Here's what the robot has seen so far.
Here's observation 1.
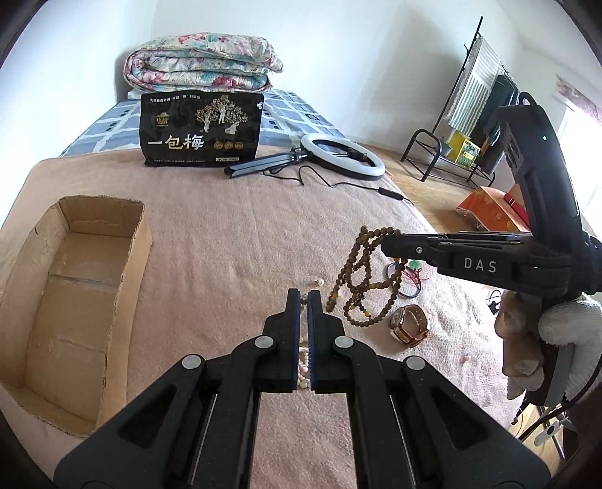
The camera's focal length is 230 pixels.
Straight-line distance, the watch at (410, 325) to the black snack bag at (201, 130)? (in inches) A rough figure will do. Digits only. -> 19
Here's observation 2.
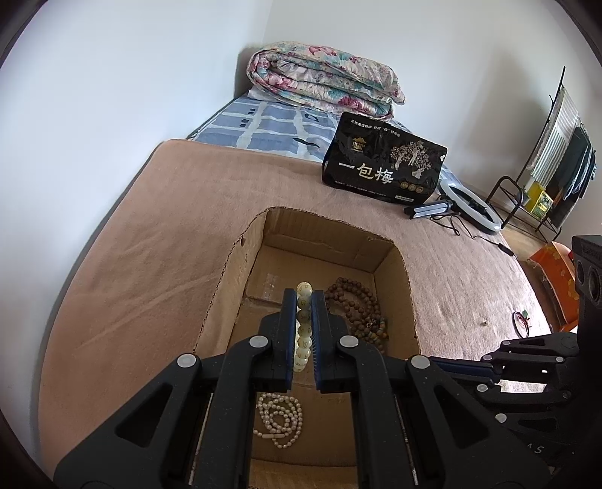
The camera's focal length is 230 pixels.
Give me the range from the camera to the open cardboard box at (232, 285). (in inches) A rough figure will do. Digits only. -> 8
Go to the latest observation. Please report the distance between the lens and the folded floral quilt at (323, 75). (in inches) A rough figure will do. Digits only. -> 33
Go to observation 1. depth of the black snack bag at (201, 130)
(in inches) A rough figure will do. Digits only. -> 15
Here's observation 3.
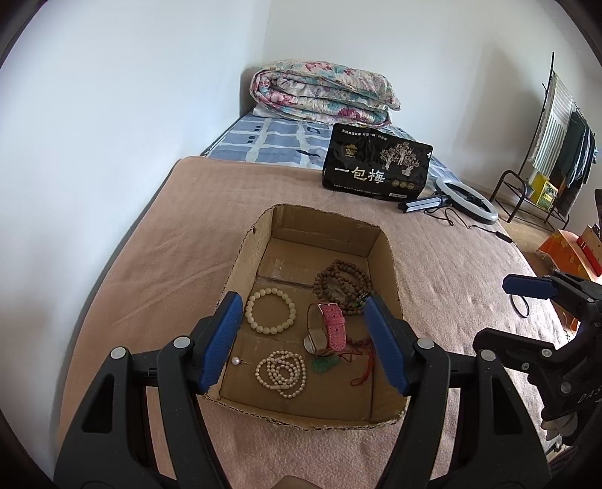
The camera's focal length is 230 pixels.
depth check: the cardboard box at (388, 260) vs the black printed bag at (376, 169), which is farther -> black printed bag
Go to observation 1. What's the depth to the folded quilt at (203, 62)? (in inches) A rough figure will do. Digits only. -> 29
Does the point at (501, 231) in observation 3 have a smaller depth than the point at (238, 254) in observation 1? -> no
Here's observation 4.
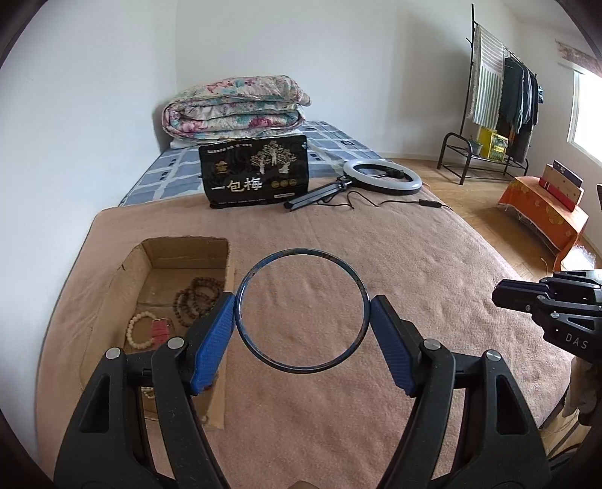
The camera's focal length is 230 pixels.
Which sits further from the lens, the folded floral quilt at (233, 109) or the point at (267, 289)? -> folded floral quilt at (233, 109)
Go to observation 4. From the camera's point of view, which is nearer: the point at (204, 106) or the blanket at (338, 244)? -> blanket at (338, 244)
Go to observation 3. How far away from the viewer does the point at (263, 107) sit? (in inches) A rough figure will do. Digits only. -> 39
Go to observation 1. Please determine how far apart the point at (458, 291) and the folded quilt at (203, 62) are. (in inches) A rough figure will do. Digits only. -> 47
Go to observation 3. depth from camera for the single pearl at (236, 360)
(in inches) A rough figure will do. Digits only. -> 8
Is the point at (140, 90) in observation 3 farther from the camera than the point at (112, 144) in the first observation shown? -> no
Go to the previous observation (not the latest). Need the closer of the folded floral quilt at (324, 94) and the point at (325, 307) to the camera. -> point at (325, 307)
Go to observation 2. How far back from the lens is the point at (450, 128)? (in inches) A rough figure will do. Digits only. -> 56
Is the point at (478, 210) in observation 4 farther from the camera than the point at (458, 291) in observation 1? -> yes
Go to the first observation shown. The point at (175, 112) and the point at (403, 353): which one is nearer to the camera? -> point at (403, 353)
